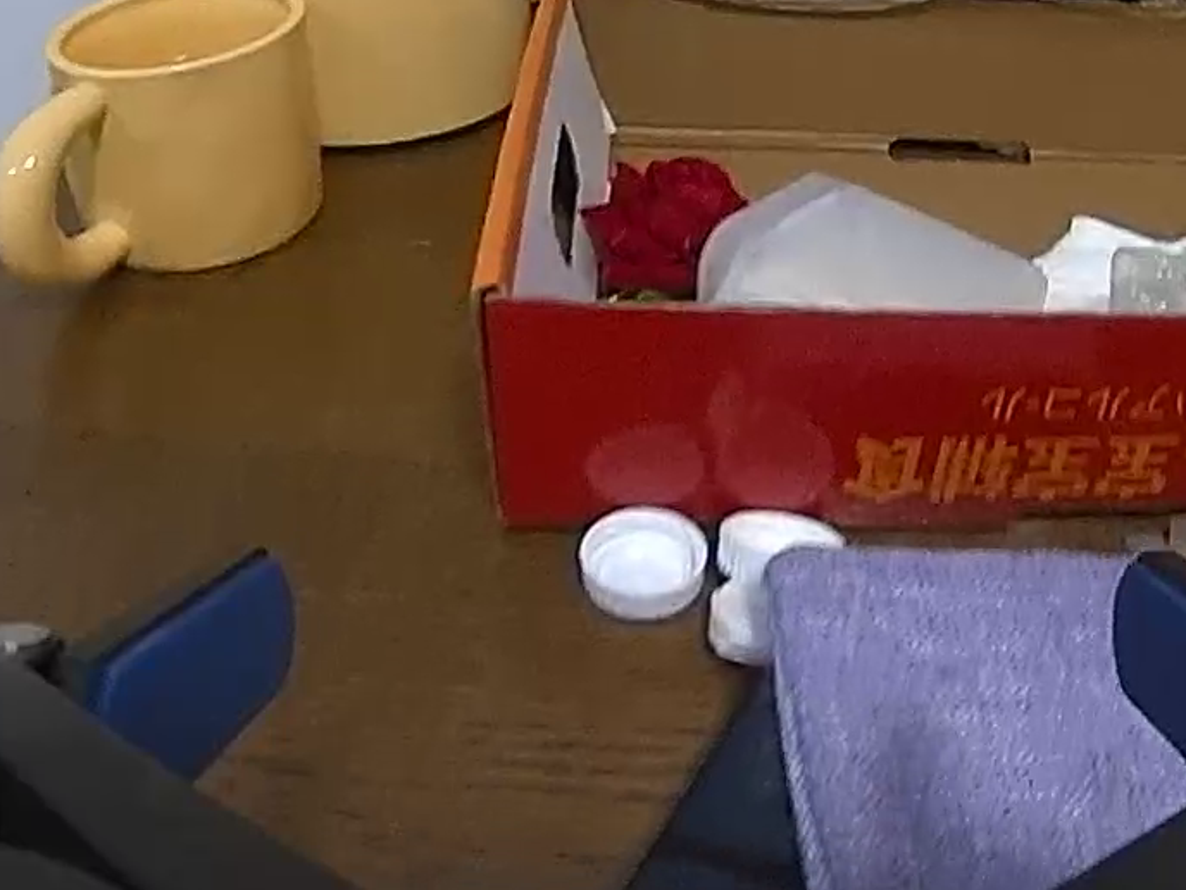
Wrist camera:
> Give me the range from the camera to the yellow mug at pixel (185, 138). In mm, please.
approximately 391 mm
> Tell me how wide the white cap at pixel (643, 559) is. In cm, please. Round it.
approximately 3 cm
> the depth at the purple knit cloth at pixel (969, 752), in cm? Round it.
approximately 22 cm
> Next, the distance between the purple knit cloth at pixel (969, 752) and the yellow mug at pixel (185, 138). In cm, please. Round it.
approximately 31 cm
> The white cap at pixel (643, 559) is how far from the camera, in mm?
approximately 297 mm
